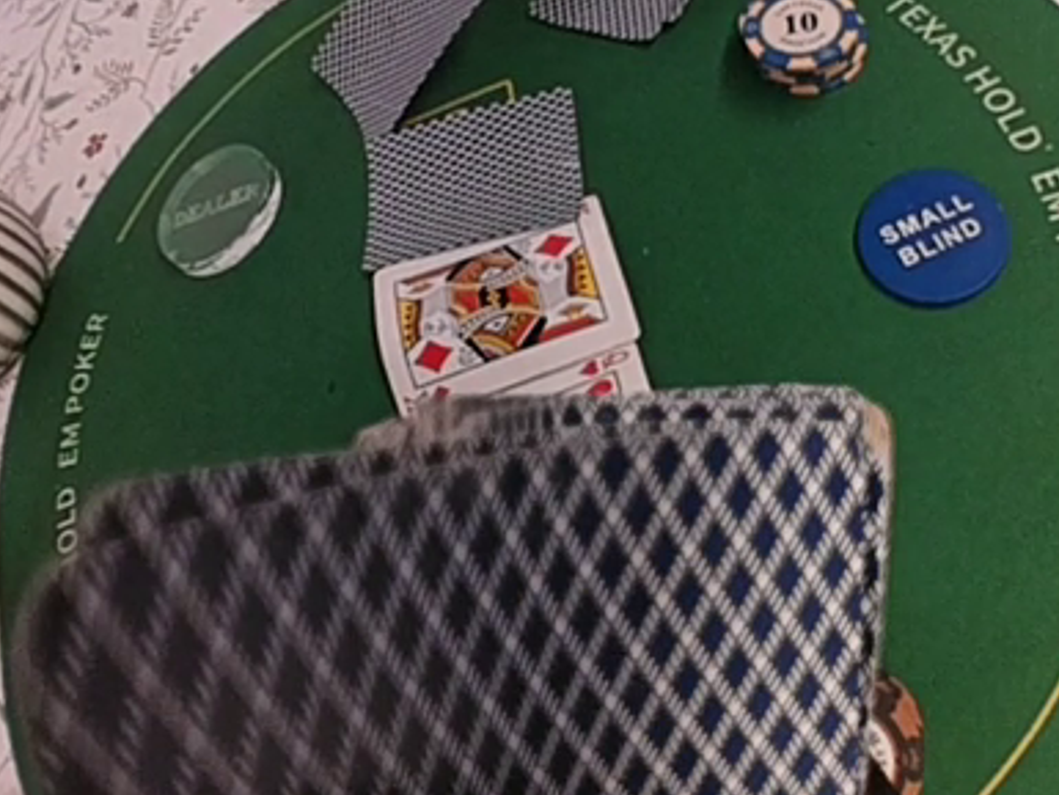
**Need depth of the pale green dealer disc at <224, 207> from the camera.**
36.0cm

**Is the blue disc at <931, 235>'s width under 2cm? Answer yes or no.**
no

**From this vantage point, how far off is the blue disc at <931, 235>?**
28.1cm

